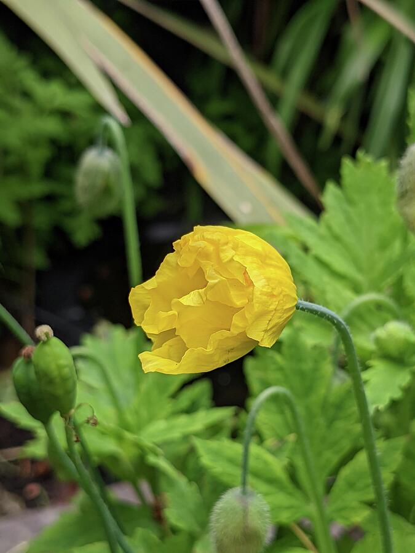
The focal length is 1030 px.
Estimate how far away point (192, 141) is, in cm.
49.0
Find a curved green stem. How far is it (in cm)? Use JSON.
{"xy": [126, 200], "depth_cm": 42.2}
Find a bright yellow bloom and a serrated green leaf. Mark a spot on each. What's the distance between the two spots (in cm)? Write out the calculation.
Bright yellow bloom: at (213, 301), depth ≈ 27.9 cm
Serrated green leaf: at (355, 233), depth ≈ 41.1 cm
Offset in the image plane ≈ 6.2 cm
Depth offset = 41.1 - 27.9 = 13.2 cm
Total distance = √(offset in the image plane² + depth offset²) = √(6.2² + 13.2²) = 14.6 cm
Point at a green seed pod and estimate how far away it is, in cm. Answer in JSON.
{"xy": [56, 375], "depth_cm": 28.5}
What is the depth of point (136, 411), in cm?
42.1
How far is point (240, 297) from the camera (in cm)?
27.7
